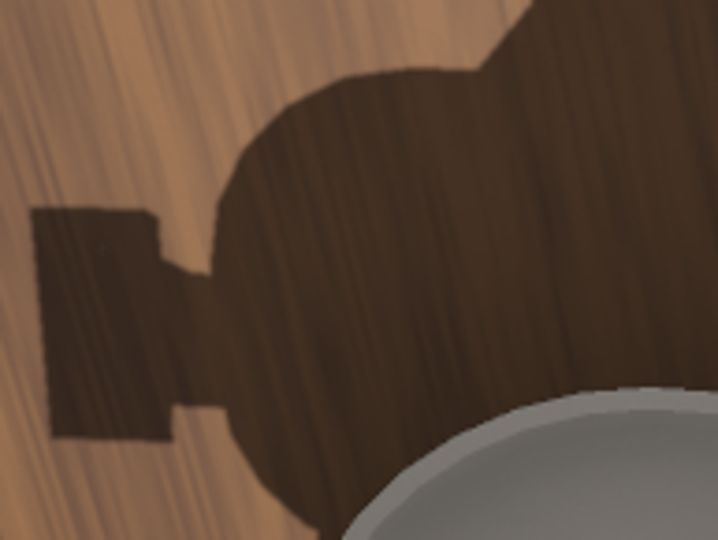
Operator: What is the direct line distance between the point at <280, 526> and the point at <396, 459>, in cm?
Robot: The distance is about 2.2 cm.
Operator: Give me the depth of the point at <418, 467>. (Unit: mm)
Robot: 225 mm.
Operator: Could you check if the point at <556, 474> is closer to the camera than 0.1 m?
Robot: No.
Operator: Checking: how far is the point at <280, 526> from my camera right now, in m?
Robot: Approximately 0.263 m.
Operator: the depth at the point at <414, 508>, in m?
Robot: About 0.235 m from the camera.
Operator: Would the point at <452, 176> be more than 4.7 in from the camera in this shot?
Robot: Yes.
